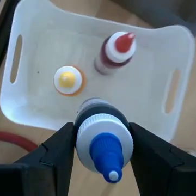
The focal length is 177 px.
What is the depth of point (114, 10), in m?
0.26
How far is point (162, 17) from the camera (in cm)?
23.2
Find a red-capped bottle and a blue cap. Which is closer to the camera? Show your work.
Red-capped bottle: at (116, 50), depth ≈ 16.5 cm
Blue cap: at (104, 144), depth ≈ 7.4 cm
Compare the depths: 7.4 < 16.5
Closer: blue cap
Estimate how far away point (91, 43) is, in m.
0.26
